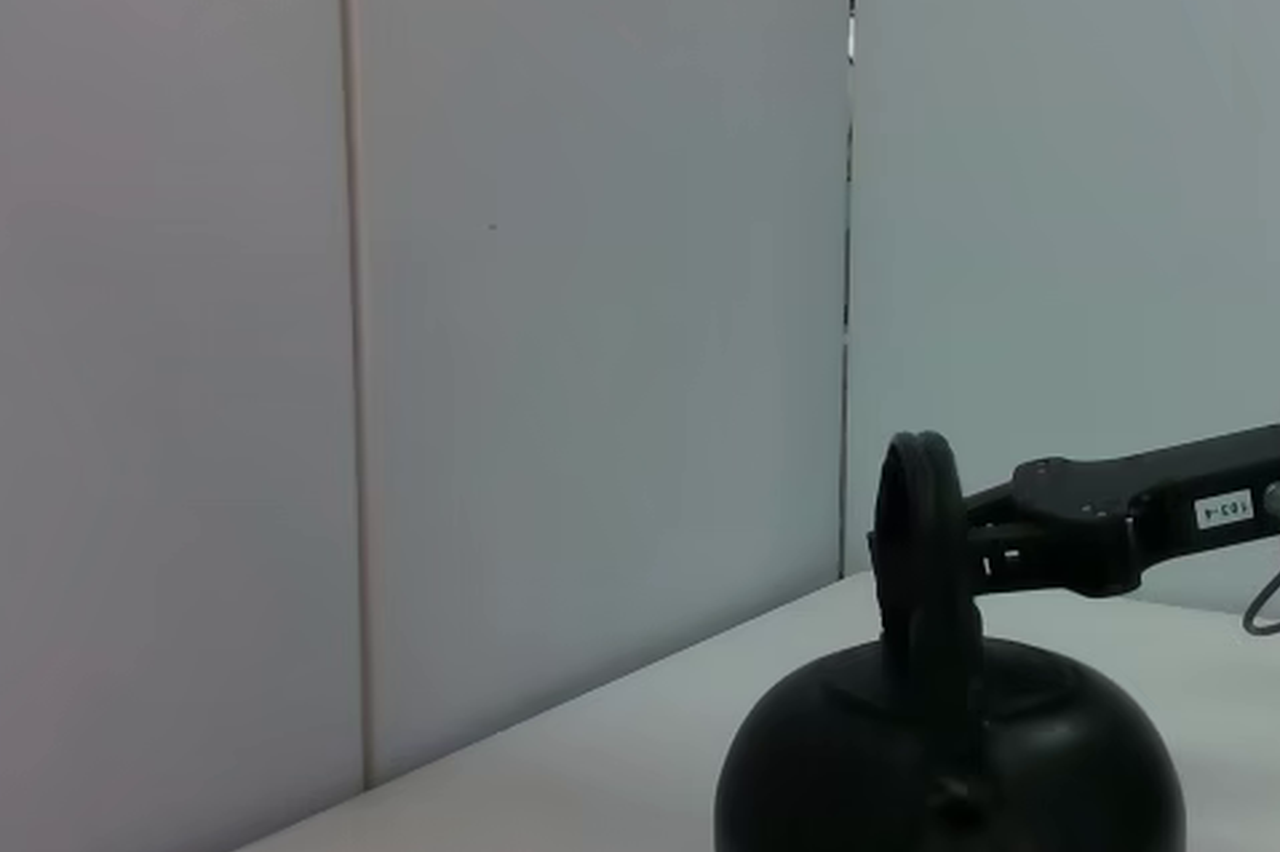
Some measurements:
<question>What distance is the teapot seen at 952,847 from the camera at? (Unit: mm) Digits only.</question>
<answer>410</answer>
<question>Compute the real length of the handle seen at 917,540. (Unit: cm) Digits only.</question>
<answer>7.5</answer>
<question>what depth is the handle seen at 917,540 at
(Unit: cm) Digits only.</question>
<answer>42.8</answer>
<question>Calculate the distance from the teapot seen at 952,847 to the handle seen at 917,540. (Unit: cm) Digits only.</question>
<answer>7.9</answer>
